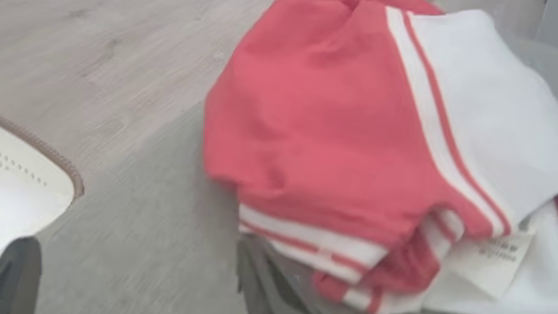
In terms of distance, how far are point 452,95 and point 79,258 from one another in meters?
0.182

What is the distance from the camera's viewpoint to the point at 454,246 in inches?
8.43

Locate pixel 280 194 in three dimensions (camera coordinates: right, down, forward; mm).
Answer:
(0, 14, 192)

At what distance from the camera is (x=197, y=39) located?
1.178 m

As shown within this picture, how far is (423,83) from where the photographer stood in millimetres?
257

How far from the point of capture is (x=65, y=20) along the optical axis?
3.716 ft

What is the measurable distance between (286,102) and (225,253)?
0.077m

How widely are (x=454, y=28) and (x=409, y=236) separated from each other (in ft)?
0.510

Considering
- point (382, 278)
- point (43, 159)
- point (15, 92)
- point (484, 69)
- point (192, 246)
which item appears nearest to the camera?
point (382, 278)

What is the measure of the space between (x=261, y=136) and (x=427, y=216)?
71mm

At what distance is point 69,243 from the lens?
0.210m

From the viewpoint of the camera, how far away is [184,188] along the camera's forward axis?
242mm

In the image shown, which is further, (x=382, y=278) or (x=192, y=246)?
(x=192, y=246)

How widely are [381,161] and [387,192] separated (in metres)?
0.033

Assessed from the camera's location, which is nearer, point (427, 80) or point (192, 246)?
point (192, 246)

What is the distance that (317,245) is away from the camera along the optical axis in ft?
0.618

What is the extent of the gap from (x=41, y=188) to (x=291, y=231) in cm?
42.9

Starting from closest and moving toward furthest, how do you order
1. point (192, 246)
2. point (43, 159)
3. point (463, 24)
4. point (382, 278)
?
1. point (382, 278)
2. point (192, 246)
3. point (463, 24)
4. point (43, 159)

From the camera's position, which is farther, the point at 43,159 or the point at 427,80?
the point at 43,159

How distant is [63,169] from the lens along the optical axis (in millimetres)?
509

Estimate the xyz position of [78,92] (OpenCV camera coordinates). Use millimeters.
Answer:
(-378, -130, 915)

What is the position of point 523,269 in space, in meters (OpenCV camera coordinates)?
(0.089, 0.043, 0.213)

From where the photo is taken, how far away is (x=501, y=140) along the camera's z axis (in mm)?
242
